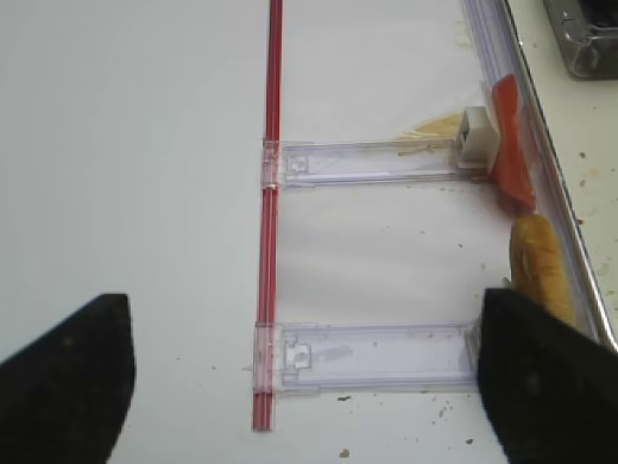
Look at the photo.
In this image, the depth of pixel (x=185, y=212) is roughly 390 mm.
The Euclidean distance from pixel (x=346, y=283) to pixel (x=609, y=7) measures 286 mm.
Seen from the camera, pixel (x=45, y=425) lies at a depth of 87 mm.
In camera coordinates, pixel (x=609, y=7) has a depth of 424 mm.
The Euclidean distance from pixel (x=45, y=425) to pixel (x=475, y=447) measures 268 mm.
In camera coordinates, pixel (x=29, y=20) has a depth of 500 mm.
Depth-wise, of pixel (x=585, y=431) and pixel (x=475, y=447), the nearer is pixel (x=585, y=431).
